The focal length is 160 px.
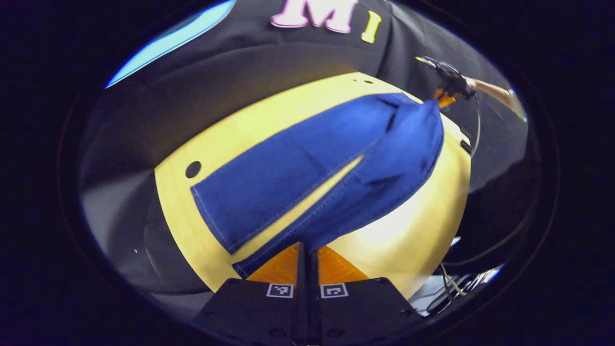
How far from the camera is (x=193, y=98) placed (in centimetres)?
22.5

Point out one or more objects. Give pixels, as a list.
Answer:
- forearm (490, 89)
- pale wooden table (423, 230)

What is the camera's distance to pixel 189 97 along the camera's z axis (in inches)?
8.39

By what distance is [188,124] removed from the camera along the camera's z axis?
26.9 cm
